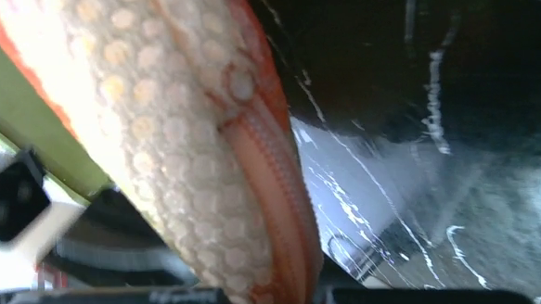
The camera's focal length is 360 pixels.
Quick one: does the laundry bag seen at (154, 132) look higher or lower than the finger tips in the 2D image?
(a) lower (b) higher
(b) higher
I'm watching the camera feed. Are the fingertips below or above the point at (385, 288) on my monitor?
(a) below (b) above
(b) above
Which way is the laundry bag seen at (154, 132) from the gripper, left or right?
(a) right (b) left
(b) left
